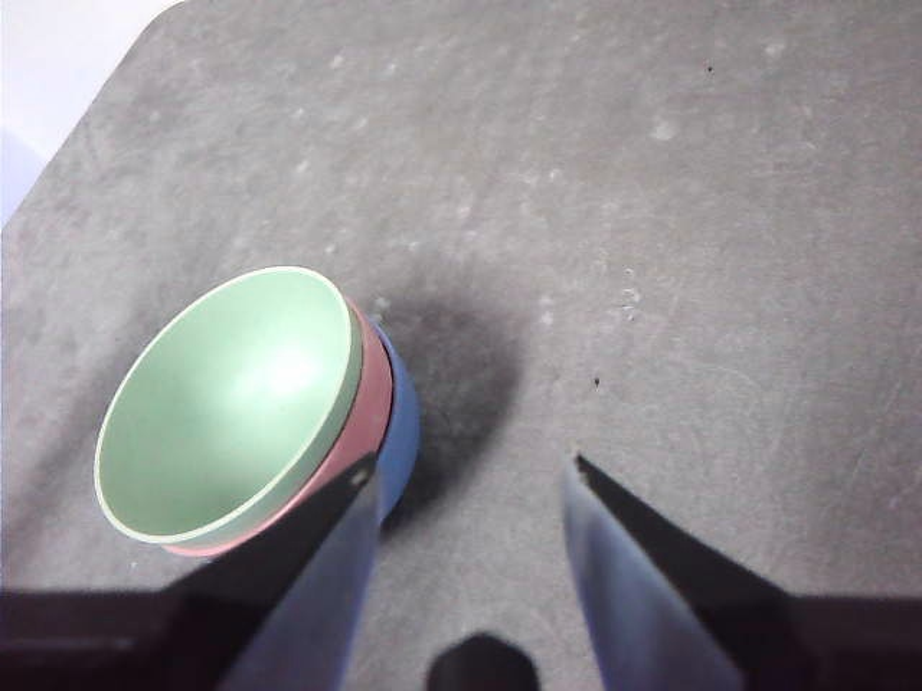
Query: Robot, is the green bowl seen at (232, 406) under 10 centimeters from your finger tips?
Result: No
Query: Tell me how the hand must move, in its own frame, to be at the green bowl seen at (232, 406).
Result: 14 centimeters left, 10 centimeters down, 23 centimeters forward
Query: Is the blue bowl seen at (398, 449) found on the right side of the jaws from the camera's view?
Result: No
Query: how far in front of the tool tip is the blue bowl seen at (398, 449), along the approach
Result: 16 centimeters
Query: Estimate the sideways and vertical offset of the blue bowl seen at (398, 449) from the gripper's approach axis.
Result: 4 centimeters left, 9 centimeters down
